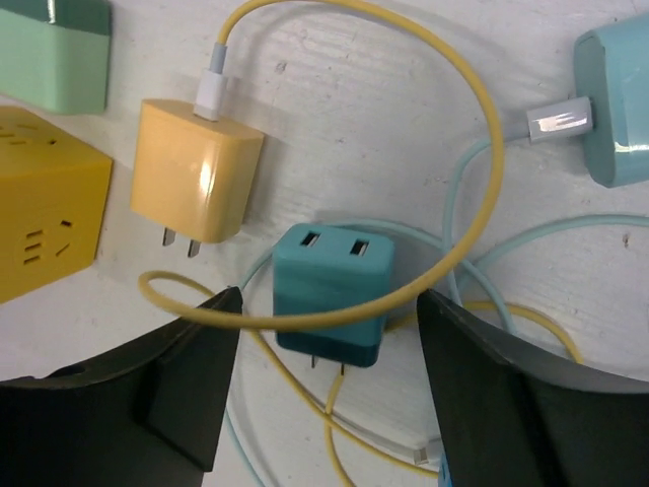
1. Cropping in from just one edge, from which edge, top or bottom, would the teal charger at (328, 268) survive longer than the teal plug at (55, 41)?
top
2. If you stood in front of the camera looking at it, would the teal plug be on your right?
yes
3. To slide the teal charger away from the small teal block at (611, 60), which way do I push it, right or left, from the camera's view?
left
4. Imagine showing someone this image flipped left-to-right; which object would they see farther right, the small teal block at (611, 60) or the teal plug?
the teal plug
5. With scissors working up from the picture's bottom, which of the teal charger or the teal plug do they reach first?
the teal charger
